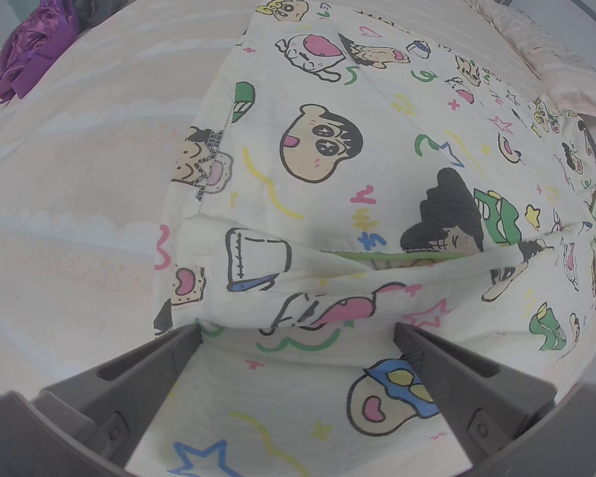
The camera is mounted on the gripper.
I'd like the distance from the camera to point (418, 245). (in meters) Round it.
0.09
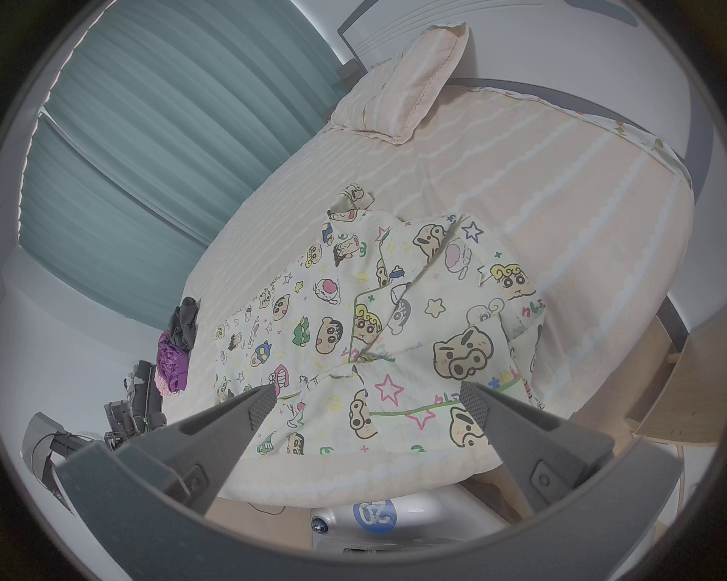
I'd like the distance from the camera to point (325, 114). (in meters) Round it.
1.13
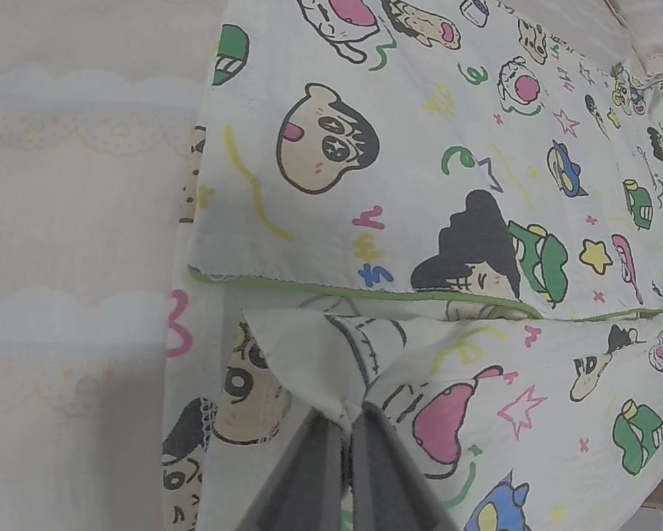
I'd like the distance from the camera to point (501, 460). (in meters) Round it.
0.11
